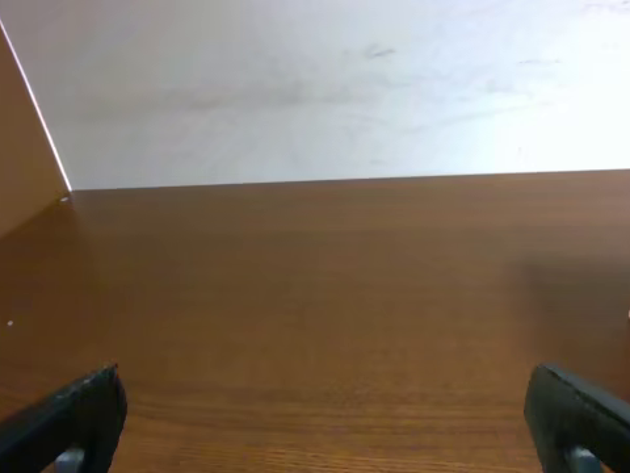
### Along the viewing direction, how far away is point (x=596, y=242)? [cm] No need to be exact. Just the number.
42

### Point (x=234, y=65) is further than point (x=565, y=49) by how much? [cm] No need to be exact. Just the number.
8

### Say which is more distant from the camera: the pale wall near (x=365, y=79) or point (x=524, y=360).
pale wall near (x=365, y=79)

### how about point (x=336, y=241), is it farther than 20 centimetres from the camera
Yes.

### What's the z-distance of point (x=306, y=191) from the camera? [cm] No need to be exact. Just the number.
61

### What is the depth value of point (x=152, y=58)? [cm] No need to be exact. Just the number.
59

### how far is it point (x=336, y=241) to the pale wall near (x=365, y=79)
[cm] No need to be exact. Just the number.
23

